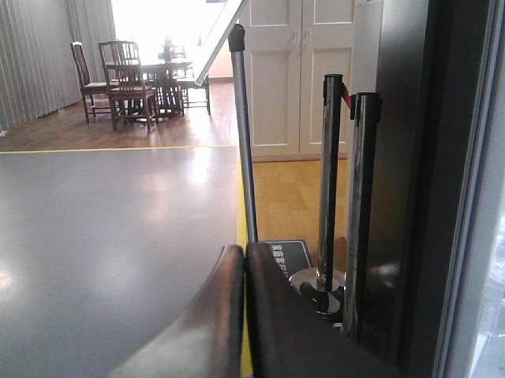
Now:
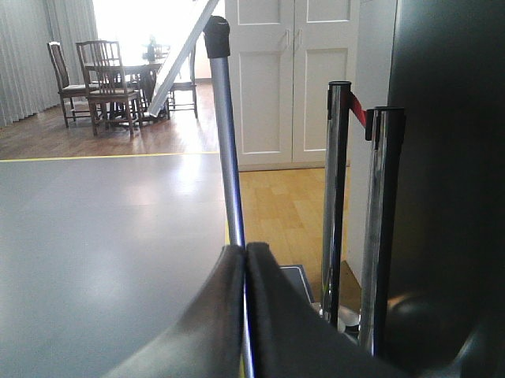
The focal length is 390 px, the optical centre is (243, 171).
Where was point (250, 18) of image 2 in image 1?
[261, 20]
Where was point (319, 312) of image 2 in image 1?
[317, 275]
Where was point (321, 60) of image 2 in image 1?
[327, 59]
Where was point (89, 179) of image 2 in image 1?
[111, 168]
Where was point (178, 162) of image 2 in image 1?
[193, 154]
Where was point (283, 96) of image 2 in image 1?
[291, 92]
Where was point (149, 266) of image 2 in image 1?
[169, 239]
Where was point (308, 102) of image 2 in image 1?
[315, 98]
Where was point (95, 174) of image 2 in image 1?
[117, 164]
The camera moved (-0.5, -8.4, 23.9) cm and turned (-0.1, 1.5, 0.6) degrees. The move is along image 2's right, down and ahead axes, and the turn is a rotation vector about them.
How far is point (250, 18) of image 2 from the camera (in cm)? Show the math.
Match in image 1: (261, 20)
Lens distortion: small
Without the rotation = (261, 20) rotated by (0.1, -1.5, -0.6) degrees = (249, 19)
Shift in x = 249 − 250 = -1 px, too small to triangulate
Estimated depth ≈ 286.9 cm
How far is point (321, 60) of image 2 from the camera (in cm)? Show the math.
Match in image 1: (327, 59)
Lens distortion: small
Without the rotation = (327, 59) rotated by (0.1, -1.5, -0.6) degrees = (315, 58)
Shift in x = 315 − 321 = -6 px, too small to triangulate
Estimated depth ≈ 296.2 cm
